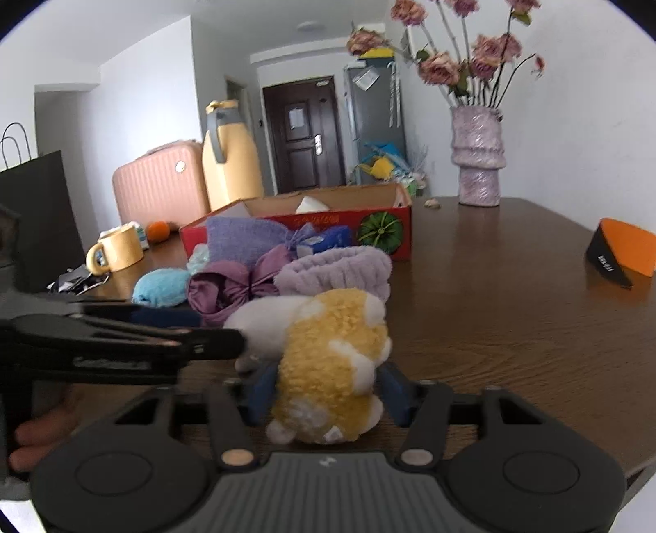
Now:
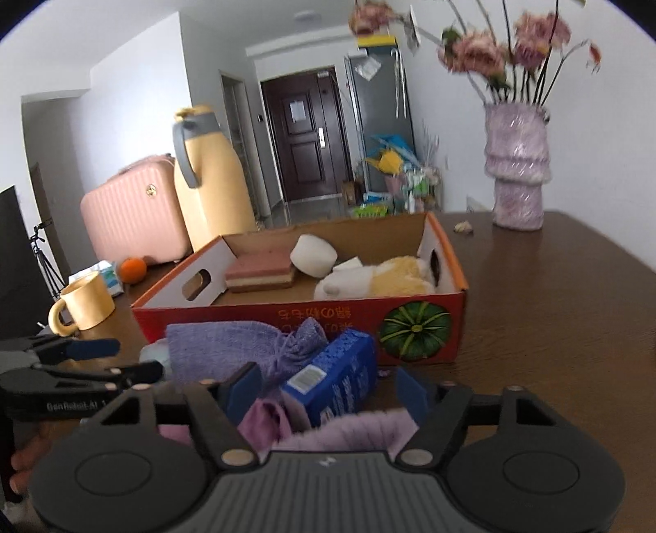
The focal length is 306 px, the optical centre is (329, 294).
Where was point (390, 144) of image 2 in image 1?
[383, 151]
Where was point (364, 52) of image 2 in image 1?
[362, 64]
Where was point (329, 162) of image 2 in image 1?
[325, 169]
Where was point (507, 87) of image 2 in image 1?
[468, 94]
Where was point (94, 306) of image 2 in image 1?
[128, 250]
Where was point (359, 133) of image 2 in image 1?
[354, 140]
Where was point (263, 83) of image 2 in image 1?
[264, 89]
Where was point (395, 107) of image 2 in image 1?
[389, 117]
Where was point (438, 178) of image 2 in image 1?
[425, 183]
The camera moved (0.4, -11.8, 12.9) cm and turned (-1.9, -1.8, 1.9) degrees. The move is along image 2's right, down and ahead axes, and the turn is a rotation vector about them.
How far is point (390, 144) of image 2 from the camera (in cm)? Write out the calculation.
Same point in image 1: (383, 151)
Lens distortion: too large to triangulate
Depth ≈ 236.0 cm
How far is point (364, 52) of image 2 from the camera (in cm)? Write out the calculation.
Same point in image 1: (362, 64)
Lens distortion: too large to triangulate
Depth ≈ 230.0 cm
